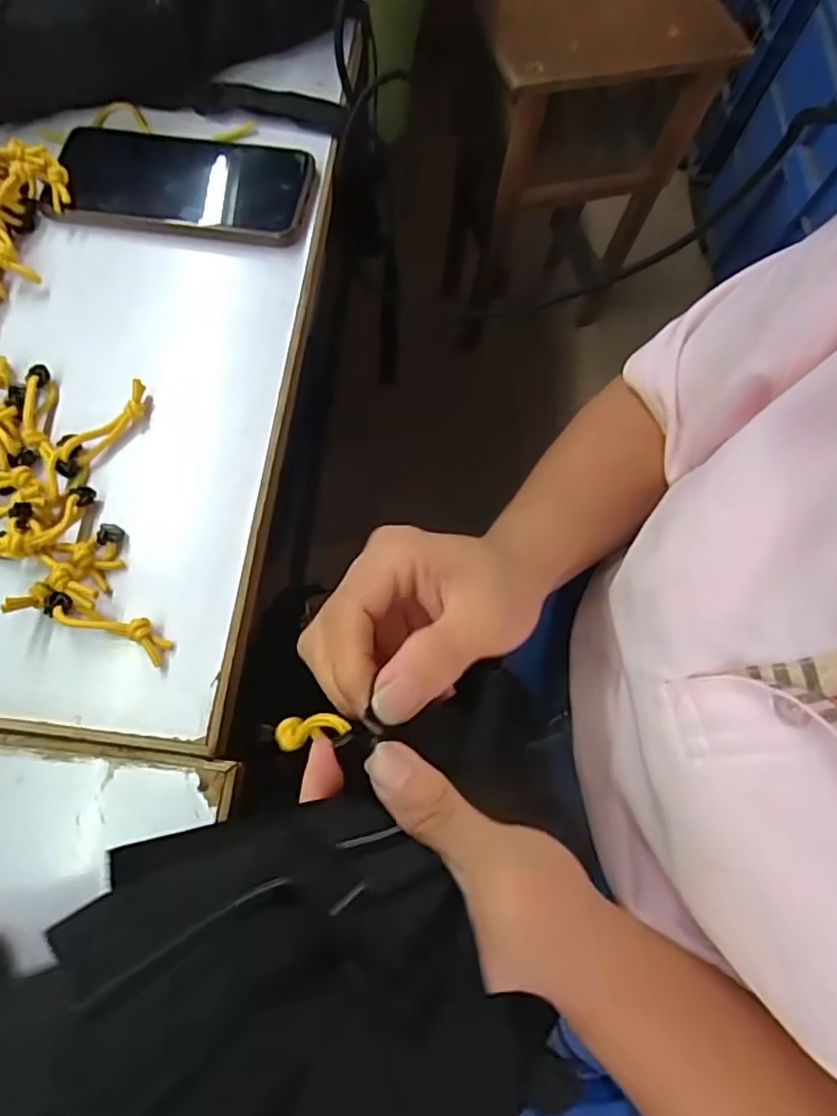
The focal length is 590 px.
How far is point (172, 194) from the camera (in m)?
0.372
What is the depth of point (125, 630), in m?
0.268
